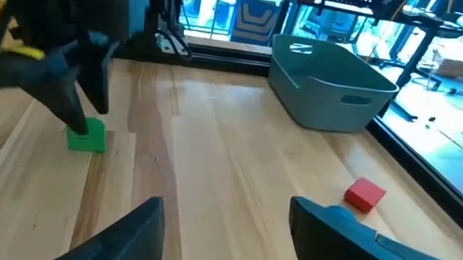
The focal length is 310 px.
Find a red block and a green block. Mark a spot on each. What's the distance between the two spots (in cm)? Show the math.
Red block: pixel (365, 193), depth ≈ 32.4 cm
Green block: pixel (89, 143), depth ≈ 31.9 cm
Difference across the image ≈ 29.8 cm
Depth difference = 32.4 - 31.9 = 0.5 cm
Total distance = √(difference across the image² + depth difference²) = √(29.8² + 0.5²) = 29.8 cm
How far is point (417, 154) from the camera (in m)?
0.412
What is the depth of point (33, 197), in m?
0.264
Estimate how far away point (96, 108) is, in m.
0.324
